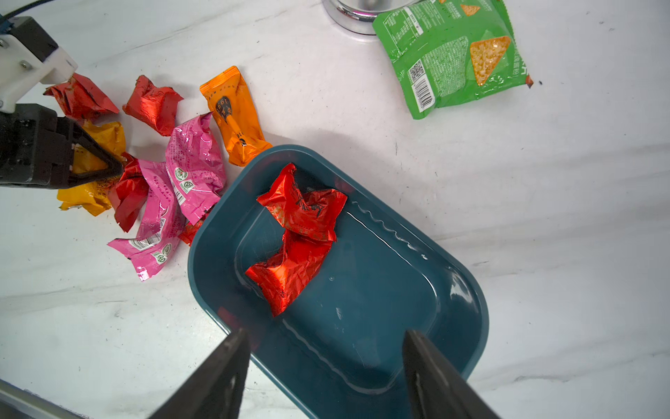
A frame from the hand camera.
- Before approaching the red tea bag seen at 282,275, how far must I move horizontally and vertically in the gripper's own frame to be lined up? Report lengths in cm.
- Left by 4.5 centimetres, down by 6.4 centimetres.
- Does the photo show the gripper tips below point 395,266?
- Yes.
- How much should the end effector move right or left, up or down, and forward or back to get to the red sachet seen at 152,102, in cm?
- Left by 20.2 centimetres, up by 7.1 centimetres, forward by 22.4 centimetres.
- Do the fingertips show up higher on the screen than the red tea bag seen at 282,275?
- No.
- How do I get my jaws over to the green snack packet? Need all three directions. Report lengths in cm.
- Right by 11.9 centimetres, up by 12.3 centimetres, forward by 22.2 centimetres.
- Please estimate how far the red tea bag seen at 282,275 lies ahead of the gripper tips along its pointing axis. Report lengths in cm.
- 11.0 centimetres.
